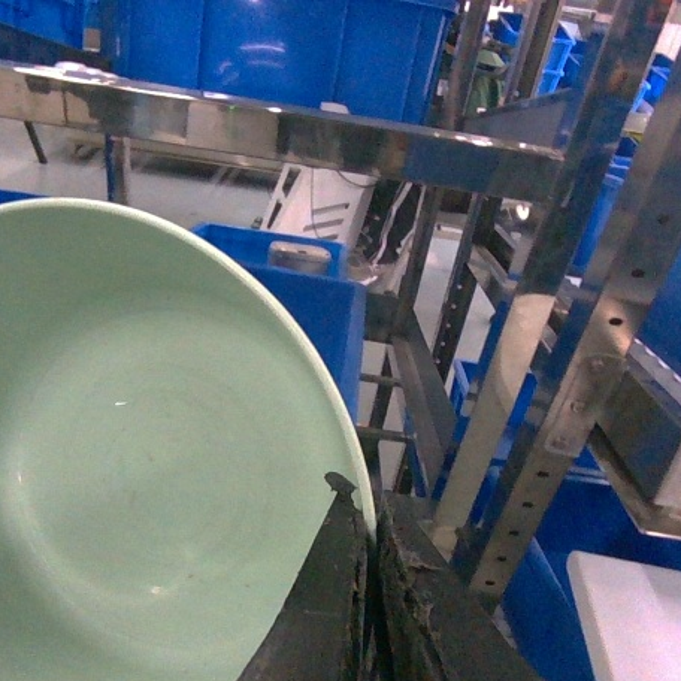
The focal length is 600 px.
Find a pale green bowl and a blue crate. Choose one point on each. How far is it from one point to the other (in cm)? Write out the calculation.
Pale green bowl: at (84, 429), depth ≈ 15.2 cm
Blue crate: at (366, 56), depth ≈ 78.4 cm
Gap in the image plane ≈ 44.9 cm
Depth gap = 78.4 - 15.2 = 63.2 cm
Straight-line distance = sqrt(gap in the image plane^2 + depth gap^2) = sqrt(44.9^2 + 63.2^2) = 77.5 cm
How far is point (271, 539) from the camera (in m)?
0.138
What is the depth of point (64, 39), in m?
0.986
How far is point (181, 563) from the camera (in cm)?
15.1
